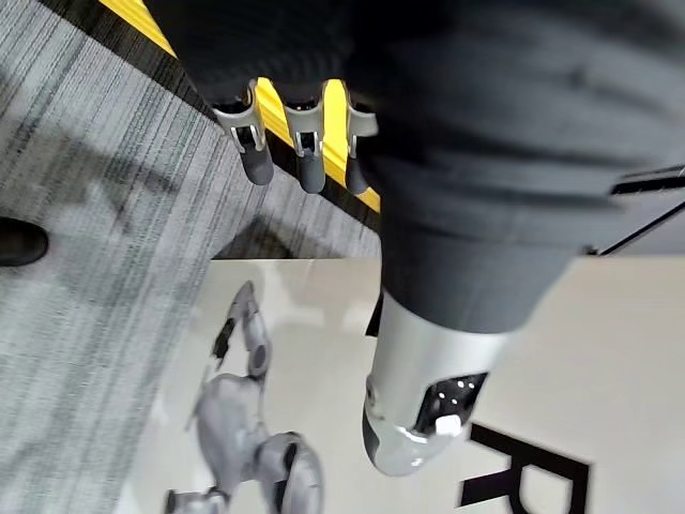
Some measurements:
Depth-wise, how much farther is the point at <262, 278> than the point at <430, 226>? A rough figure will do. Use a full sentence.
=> From the camera, the point at <262, 278> is more distant than the point at <430, 226> by 16 inches.
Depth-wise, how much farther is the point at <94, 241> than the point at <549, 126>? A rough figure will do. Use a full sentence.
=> From the camera, the point at <94, 241> is more distant than the point at <549, 126> by 18 inches.
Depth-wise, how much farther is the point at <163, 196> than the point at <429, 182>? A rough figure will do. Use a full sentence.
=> From the camera, the point at <163, 196> is more distant than the point at <429, 182> by 20 inches.
